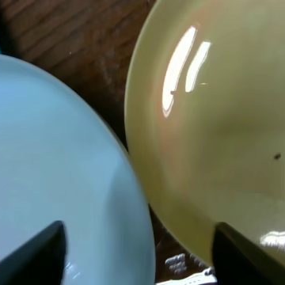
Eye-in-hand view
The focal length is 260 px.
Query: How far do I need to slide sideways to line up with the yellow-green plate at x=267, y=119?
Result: Right: 6.7 centimeters
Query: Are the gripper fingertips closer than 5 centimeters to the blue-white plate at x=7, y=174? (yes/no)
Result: No
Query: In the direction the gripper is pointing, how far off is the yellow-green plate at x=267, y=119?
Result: About 5.4 centimeters
